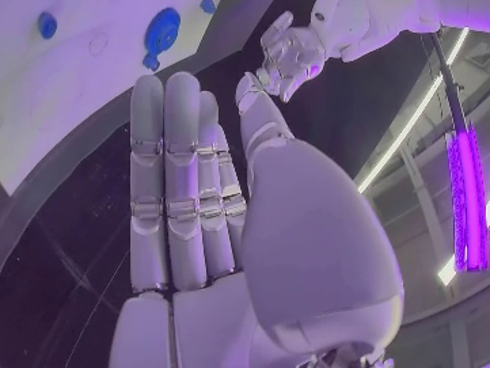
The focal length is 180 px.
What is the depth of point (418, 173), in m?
2.077
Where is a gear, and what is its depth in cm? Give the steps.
Pixel: (160, 30)
Opposite edges: (151, 55), (173, 10)
Apparent size = √((173 − 151)² + (55 − 10)²) = 50 px
Real size ≈ 5.8 cm
Depth = focal length × real size / apparent size = 180 × 5.8 / 50 = 20.9 cm
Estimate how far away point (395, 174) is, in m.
2.852
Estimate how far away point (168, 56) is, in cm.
27.9
